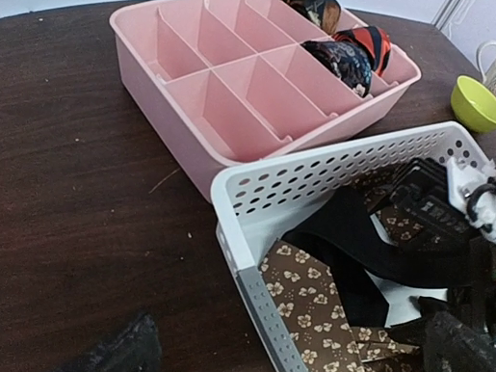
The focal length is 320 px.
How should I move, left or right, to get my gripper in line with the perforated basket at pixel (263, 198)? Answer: In this image, the perforated basket at pixel (263, 198) sits on the gripper's left.
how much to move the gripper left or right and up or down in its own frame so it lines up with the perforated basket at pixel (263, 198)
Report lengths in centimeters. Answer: To line the gripper up with the perforated basket at pixel (263, 198) in its own frame, it should move 2.4cm to the left and 4.0cm down.
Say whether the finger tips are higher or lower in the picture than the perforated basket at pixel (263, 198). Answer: The finger tips are lower in the picture.
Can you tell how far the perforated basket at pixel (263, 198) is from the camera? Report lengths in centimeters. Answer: The camera is separated from the perforated basket at pixel (263, 198) by 25.4cm.
